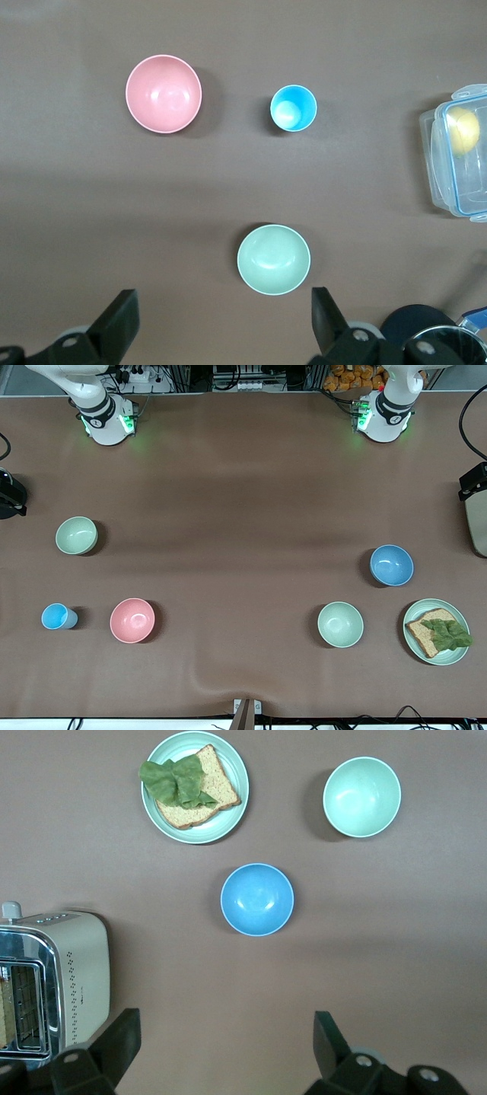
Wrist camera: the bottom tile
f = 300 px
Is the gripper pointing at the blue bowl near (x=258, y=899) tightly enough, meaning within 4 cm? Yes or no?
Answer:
no
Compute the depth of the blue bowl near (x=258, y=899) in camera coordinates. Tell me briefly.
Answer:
It's 58.4 cm away.
